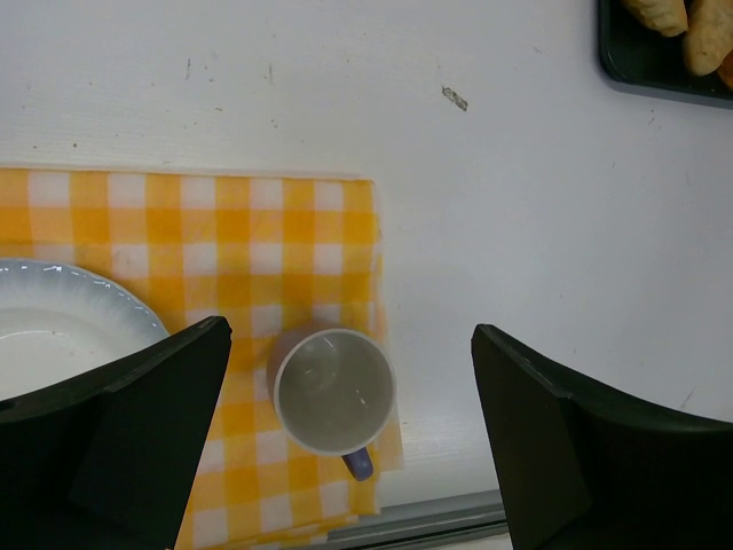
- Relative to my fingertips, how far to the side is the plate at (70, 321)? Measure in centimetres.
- From here, 19.7 centimetres to the left.
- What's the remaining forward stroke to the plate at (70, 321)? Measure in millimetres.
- The plate at (70, 321): 87 millimetres.
